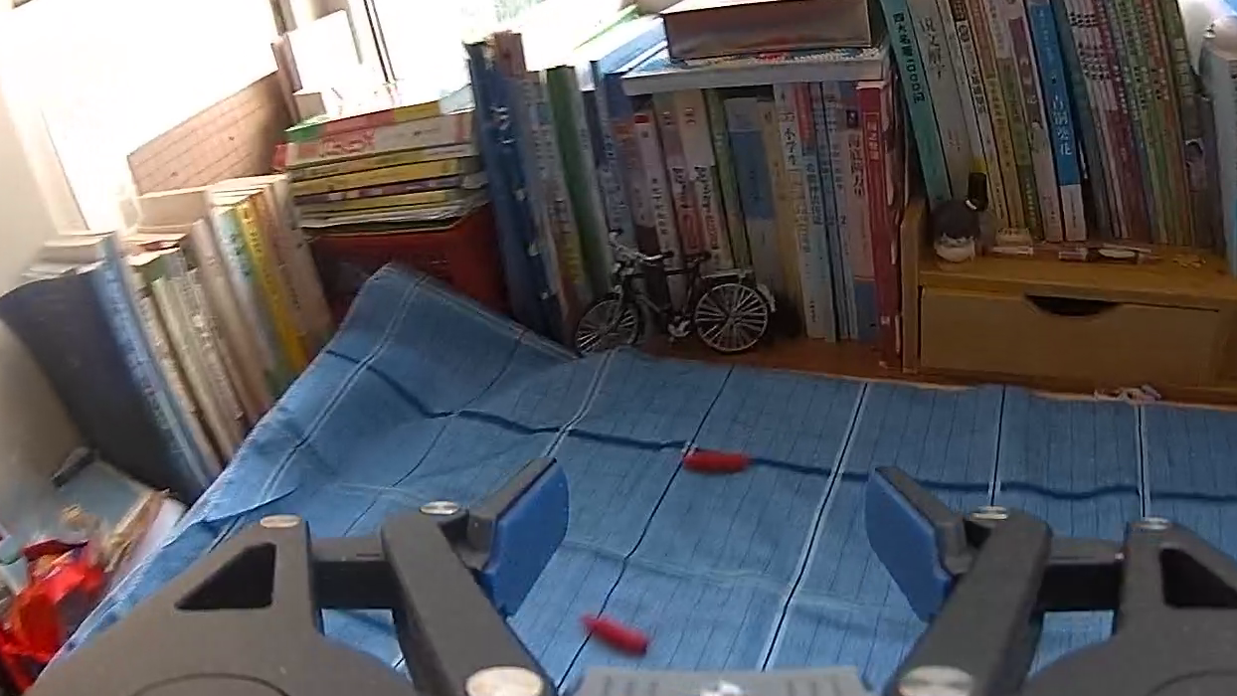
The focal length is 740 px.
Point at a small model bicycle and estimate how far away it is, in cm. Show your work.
Position in the image: (729, 310)
Endpoints: (600, 298), (773, 298)
Span in pixels = 773 - 600 = 173 px
Physical span ≈ 14.7 cm
Distance from the camera = focal length × physical span / span in pixels = 740 × 14.7 / 173 = 62.9 cm
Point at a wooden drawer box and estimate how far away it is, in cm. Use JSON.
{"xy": [1021, 337], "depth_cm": 52.4}
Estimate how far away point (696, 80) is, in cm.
53.6
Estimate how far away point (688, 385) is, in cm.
59.4
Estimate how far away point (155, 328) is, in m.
0.489
